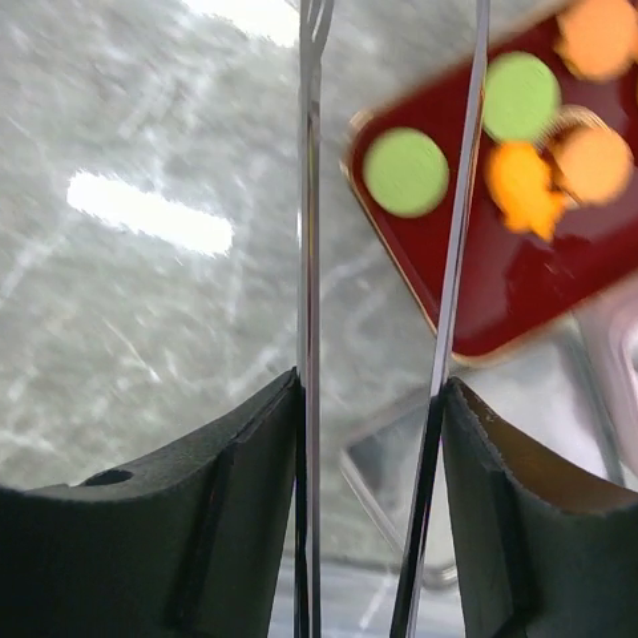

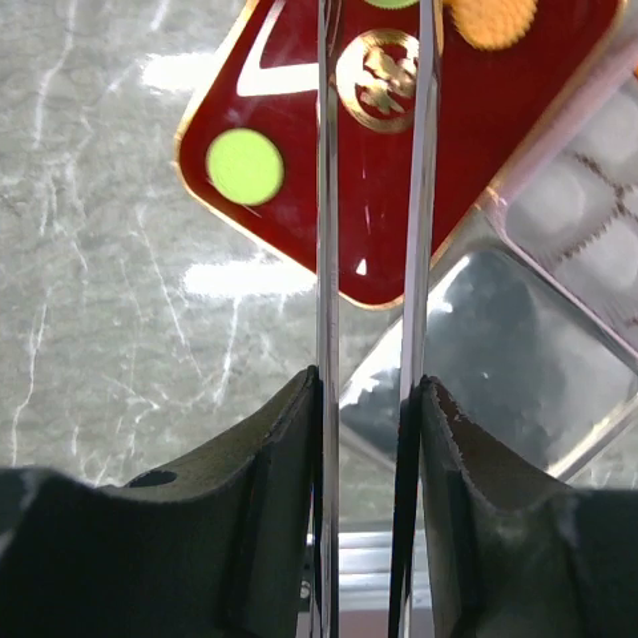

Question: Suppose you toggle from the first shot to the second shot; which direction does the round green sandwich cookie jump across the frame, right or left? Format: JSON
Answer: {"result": "left"}

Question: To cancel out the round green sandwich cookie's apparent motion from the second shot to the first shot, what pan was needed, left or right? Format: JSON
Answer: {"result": "right"}

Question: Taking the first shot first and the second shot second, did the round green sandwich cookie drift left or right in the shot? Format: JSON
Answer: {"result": "left"}

